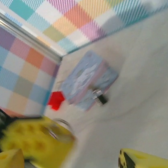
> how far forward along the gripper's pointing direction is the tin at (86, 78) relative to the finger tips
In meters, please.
about 0.408 m
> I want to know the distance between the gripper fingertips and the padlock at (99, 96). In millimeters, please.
about 411 mm
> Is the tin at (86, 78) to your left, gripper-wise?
no
